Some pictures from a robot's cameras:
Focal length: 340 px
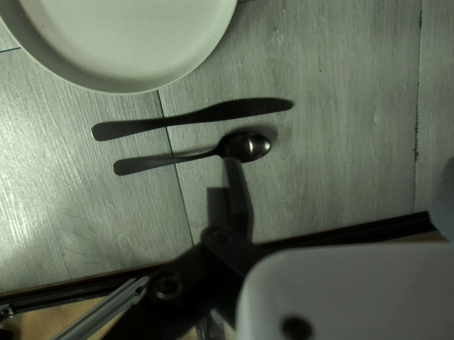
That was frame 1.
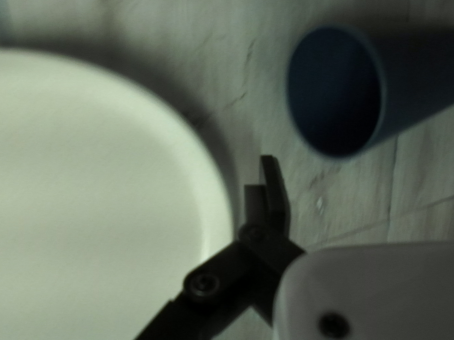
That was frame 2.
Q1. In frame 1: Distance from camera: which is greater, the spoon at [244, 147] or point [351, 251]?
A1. The spoon at [244, 147]

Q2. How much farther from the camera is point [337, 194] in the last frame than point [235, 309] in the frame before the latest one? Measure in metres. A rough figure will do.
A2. 0.21 metres

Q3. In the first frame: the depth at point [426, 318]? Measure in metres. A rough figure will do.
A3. 0.07 metres

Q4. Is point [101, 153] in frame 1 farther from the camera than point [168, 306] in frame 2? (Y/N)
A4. Y

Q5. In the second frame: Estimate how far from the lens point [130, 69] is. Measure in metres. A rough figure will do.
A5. 0.21 metres

